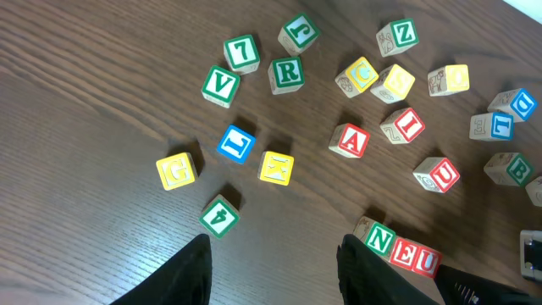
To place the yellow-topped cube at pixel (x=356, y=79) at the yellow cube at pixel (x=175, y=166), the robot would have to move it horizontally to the left in the image.
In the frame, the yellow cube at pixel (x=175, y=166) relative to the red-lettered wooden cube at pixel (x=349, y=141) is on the left.
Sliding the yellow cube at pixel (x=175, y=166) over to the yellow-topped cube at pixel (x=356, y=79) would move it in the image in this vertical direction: up.
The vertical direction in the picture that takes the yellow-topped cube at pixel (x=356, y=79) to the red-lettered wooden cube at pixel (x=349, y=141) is down.
